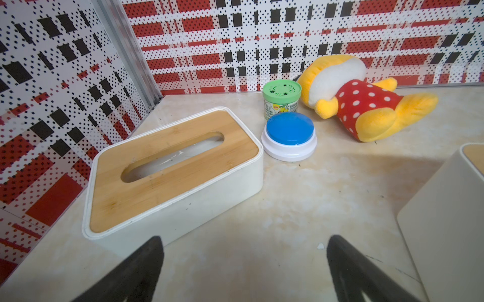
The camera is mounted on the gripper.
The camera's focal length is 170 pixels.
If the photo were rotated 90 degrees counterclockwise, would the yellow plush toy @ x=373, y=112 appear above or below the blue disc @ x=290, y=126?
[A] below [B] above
B
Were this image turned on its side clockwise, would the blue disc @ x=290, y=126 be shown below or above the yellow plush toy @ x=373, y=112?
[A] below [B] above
B
